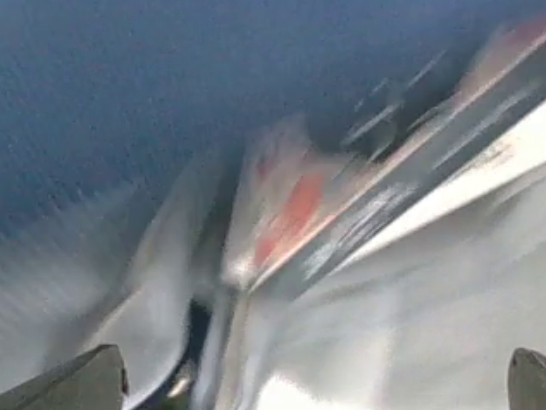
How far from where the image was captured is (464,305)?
345 mm

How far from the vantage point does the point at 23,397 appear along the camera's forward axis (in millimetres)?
112

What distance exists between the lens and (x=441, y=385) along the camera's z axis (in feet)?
1.138

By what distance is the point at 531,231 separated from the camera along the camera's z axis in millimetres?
334

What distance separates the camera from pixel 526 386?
129mm

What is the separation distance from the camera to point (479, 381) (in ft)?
1.106

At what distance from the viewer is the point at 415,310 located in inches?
13.80
